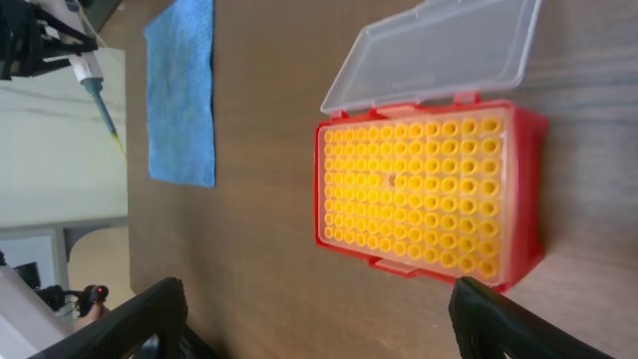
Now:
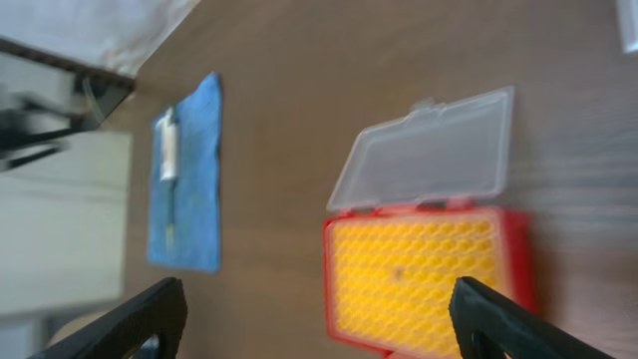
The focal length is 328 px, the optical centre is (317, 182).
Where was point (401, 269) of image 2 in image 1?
[394, 175]
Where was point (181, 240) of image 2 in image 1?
[179, 156]
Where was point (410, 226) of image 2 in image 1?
[407, 127]
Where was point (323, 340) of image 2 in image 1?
[315, 251]
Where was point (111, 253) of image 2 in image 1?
[119, 173]
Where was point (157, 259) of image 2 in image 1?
[157, 176]
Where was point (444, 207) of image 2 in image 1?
[448, 104]
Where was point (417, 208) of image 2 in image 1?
[418, 106]
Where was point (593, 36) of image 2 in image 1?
out of view
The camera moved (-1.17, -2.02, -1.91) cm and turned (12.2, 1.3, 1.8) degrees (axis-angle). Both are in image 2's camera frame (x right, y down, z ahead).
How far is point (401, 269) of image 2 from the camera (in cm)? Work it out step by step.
In image 1: (394, 175)
Lens distortion: small
With the camera's turn undone = (394, 175) rotated by (-12.2, -1.3, -1.8) degrees = (388, 243)
Parallax in y = 243 - 269 = -26 px
Pixels from centre = 243 - 182 = 61 px
Depth = (focal length * move down - pixels from centre * move ahead) / parallax = (328 * (-2.02) - 61 * (-1.91)) / (-26) = (-662.56 - (-116.51)) / (-26) = -546.05 / (-26) = 21.0 cm
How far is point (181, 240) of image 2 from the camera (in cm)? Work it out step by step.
In image 1: (179, 156)
Lens distortion: small
With the camera's turn undone = (179, 156) rotated by (-12.2, -1.3, -1.8) degrees = (169, 231)
Parallax in x = 169 - 181 = -12 px
Pixels from centre = 169 - 317 = -148 px
Depth = (focal length * move right - pixels from centre * move ahead) / parallax = (328 * (-1.17) - (-148) * (-1.91)) / (-12) = (-383.76 - 282.68) / (-12) = -666.44 / (-12) = 55.5 cm
